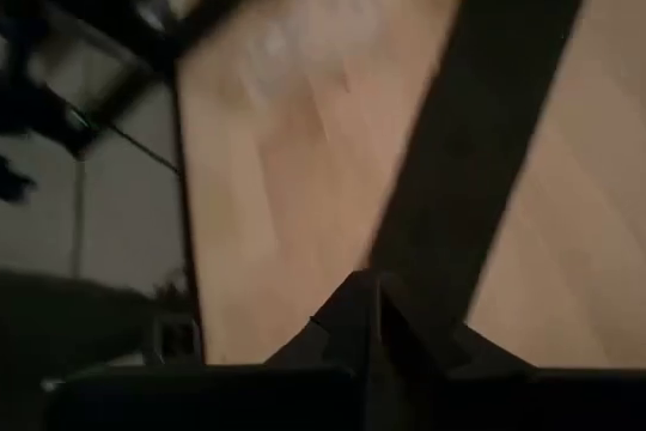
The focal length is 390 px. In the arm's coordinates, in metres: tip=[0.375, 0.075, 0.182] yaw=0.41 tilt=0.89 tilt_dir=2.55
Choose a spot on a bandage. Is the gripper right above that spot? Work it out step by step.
Bandage: pixel (477, 157)
Where the gripper would land: (510, 327)
Offset right in the image ≈ -0.005 m
Offset up in the image ≈ 0.126 m
Image right, in the arm's axes = (cos(yaw), sin(yaw)) = (cos(0.41), sin(0.41)) = (0.917, 0.399)
Image up, in the arm's axes = (-sin(yaw), cos(yaw)) = (-0.399, 0.917)
Move = offset right * image right + offset up * image up = -0.005 * (0.917, 0.399) + 0.126 * (-0.399, 0.917) = (-0.055, 0.114) m
New position = tip + move = (0.375, 0.075) + (-0.055, 0.114) = (0.320, 0.189) m
Distance to move = sqrt((-0.055)^2 + 0.114^2) = 0.127 m
Lined up (within 0.02 m)? 0.127 >= 0.02, so no
